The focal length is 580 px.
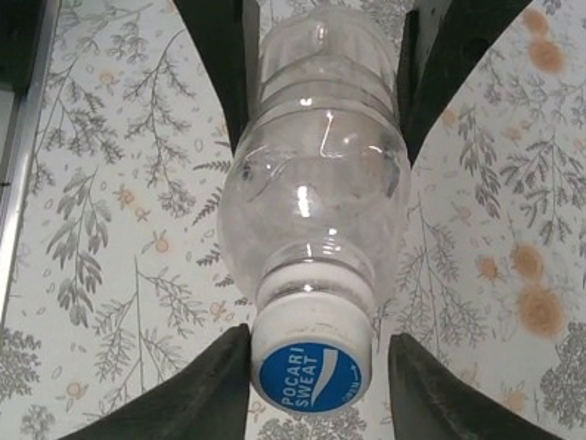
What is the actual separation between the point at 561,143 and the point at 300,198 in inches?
17.18

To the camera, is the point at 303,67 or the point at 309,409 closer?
the point at 309,409

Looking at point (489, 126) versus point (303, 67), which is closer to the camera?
point (303, 67)

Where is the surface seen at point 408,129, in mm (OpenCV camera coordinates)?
(40, -31, 204)

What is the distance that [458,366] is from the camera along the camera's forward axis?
0.41 meters

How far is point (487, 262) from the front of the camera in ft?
1.48

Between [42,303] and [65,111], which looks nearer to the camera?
[42,303]

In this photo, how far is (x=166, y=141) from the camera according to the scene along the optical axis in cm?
43.2

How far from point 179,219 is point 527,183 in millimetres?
293

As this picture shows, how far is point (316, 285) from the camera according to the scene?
0.14 metres

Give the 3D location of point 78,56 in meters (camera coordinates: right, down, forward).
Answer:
(-0.156, -0.119, 0.445)

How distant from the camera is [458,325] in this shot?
16.61 inches

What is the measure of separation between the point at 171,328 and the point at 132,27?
24.0cm

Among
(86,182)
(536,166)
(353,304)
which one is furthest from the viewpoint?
(536,166)

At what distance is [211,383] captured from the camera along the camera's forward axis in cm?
10.4

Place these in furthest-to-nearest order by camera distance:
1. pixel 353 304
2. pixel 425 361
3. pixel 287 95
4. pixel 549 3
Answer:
pixel 549 3 > pixel 287 95 > pixel 353 304 > pixel 425 361

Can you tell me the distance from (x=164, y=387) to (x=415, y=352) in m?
0.05

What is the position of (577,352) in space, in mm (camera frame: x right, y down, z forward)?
(223, 103, 434)

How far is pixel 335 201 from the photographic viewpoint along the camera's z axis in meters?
0.16

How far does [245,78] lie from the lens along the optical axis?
0.20 metres

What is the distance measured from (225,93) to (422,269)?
275 mm

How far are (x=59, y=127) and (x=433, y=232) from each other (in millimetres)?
283

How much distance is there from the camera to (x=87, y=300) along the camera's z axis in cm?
37.3
